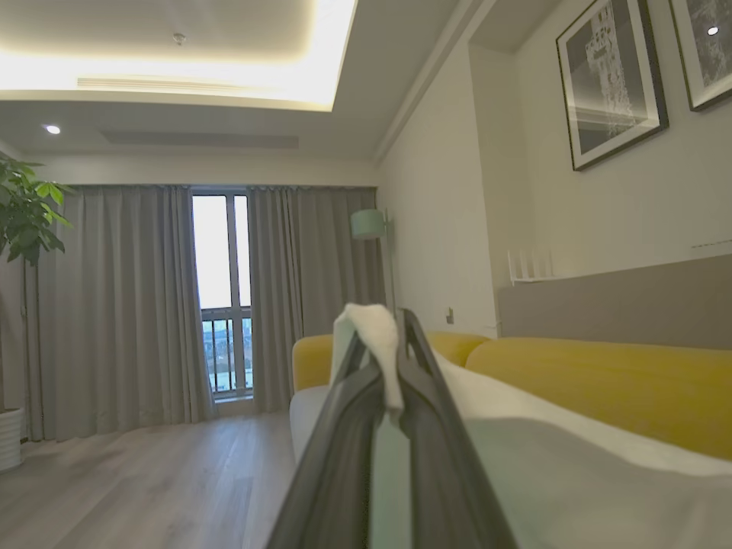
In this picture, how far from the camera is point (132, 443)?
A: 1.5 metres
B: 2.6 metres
B
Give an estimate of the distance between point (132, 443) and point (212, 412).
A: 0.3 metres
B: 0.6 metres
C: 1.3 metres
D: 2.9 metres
B
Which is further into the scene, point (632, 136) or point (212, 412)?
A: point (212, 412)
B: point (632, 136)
A
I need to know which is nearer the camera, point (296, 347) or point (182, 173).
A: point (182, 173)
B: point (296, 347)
B
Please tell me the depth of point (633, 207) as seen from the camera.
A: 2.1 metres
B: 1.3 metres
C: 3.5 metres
B
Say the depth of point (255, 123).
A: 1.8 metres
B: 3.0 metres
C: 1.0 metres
B
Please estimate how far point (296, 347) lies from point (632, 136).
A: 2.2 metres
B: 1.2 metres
A
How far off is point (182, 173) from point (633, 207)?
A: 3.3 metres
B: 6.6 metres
A
